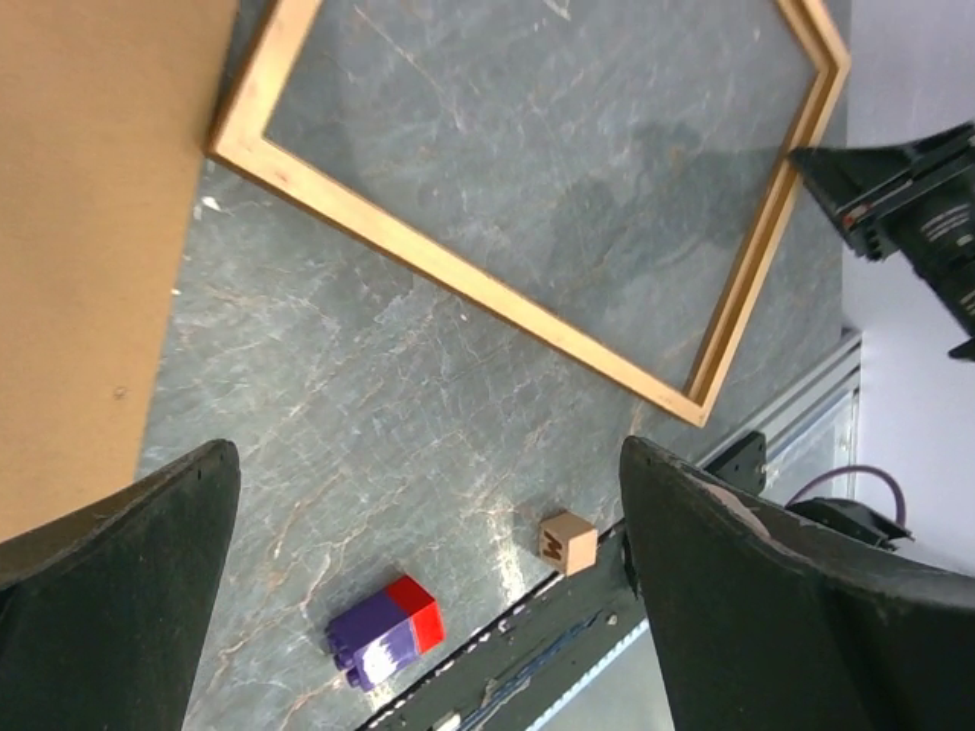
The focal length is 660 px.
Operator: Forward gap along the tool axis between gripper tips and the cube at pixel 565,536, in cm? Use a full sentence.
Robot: The gripper's remaining advance to be level with the cube at pixel 565,536 is 12.0 cm.
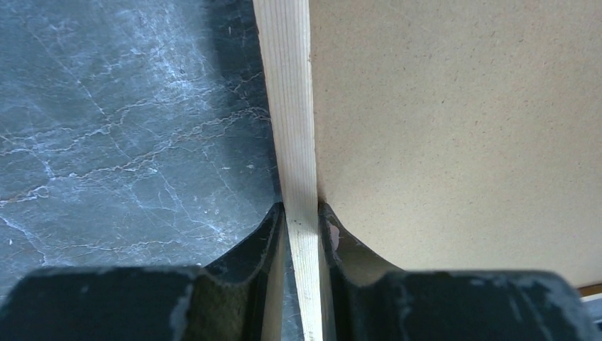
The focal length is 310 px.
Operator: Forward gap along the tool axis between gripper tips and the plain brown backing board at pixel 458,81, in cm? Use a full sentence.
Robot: The gripper's remaining advance to be level with the plain brown backing board at pixel 458,81 is 2.4 cm.
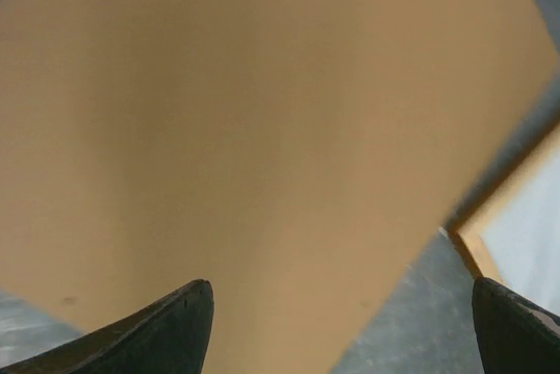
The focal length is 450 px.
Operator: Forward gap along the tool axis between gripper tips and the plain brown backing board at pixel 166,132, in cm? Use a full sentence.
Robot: The gripper's remaining advance to be level with the plain brown backing board at pixel 166,132 is 13.5 cm.
